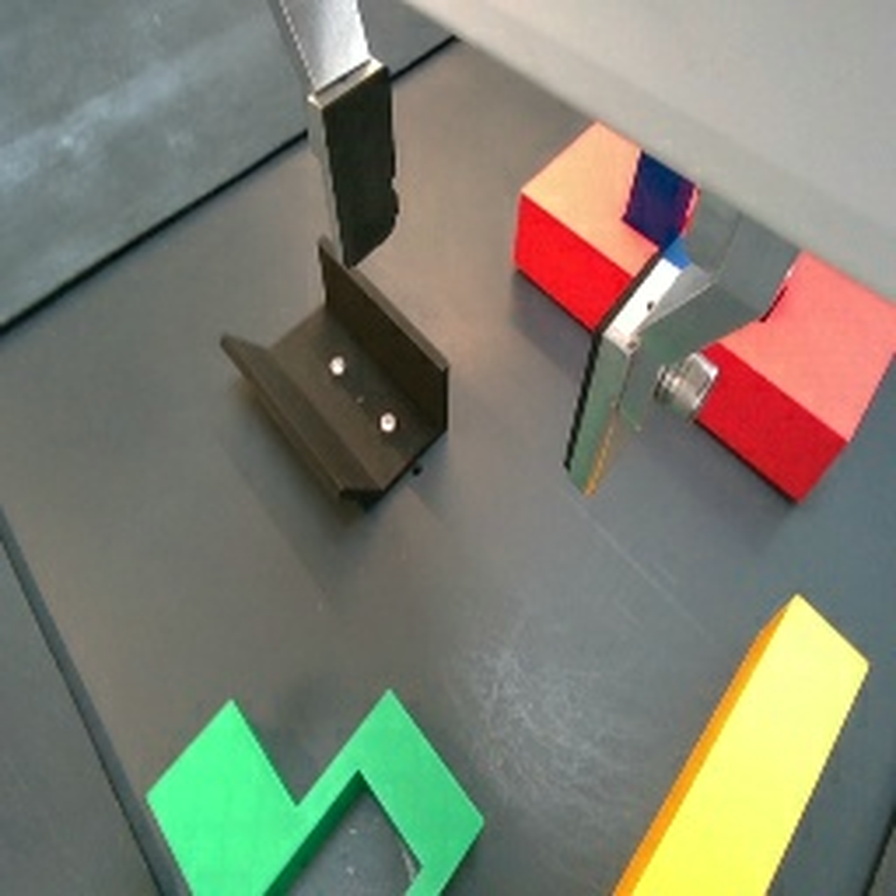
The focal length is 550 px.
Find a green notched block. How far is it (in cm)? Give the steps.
Location: (302, 806)
Endpoints: (148, 794), (463, 794)
Apparent size = 463 - 148 = 315 px
True size ~ 13.7 cm
Distance = focal length * true size / apparent size = 550 * 13.7 / 315 = 23.9 cm
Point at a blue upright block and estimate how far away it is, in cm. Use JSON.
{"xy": [656, 201], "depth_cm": 34.5}
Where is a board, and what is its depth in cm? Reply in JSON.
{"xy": [803, 369], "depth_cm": 31.3}
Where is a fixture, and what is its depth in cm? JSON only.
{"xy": [344, 386], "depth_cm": 36.6}
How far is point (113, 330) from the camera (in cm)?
39.5
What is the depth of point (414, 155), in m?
0.490
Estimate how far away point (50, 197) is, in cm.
40.4
